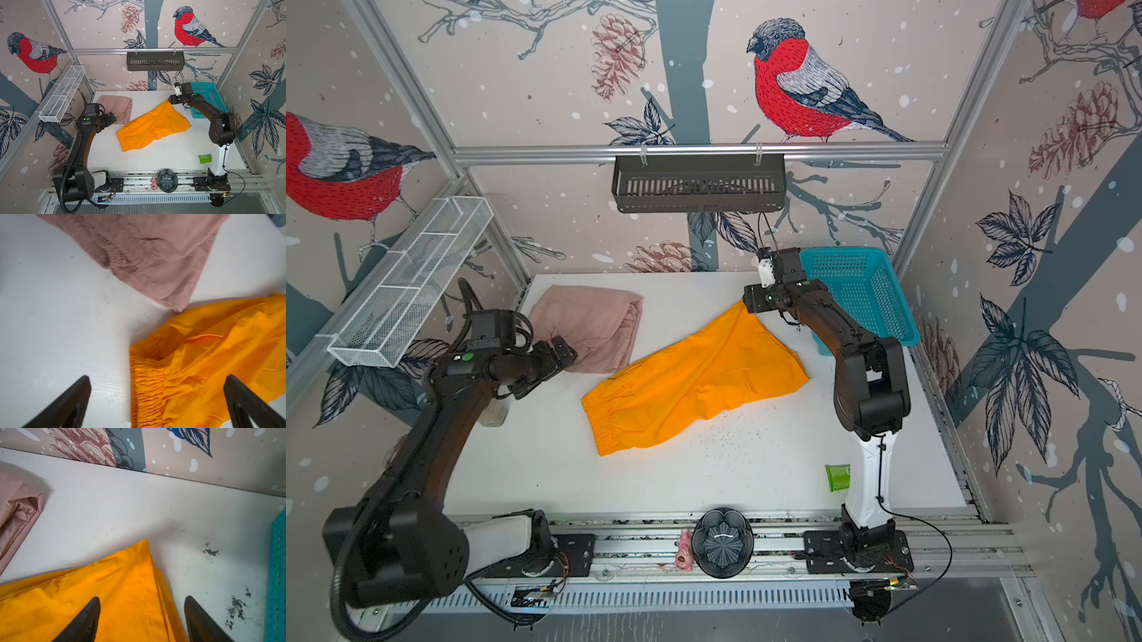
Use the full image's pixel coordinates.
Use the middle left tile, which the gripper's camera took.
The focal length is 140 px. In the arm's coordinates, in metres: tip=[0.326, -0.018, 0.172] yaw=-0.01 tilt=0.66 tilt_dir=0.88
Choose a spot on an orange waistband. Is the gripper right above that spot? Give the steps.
Orange waistband: at (148, 385)
Spot straight below the gripper: (114, 338)
Gap right in the picture ≈ 0.037 m
Gap up in the picture ≈ -0.056 m
Picture right, in the arm's axes = (cos(yaw), sin(yaw)) = (cos(-0.01), sin(-0.01)) = (1.000, -0.010)
Picture up, in the arm's axes = (-sin(yaw), cos(yaw)) = (0.010, 1.000)
Move = gap right × picture right + gap up × picture up = 0.037 × (1.000, -0.010) + (-0.056) × (0.010, 1.000) = (0.036, -0.056) m
New position = tip + move = (0.326, -0.018) + (0.036, -0.056) = (0.362, -0.074) m
Distance to move = √(0.036² + (-0.056)²) = 0.067 m
Lined up (within 0.02 m)? 0.067 ≥ 0.02, so no
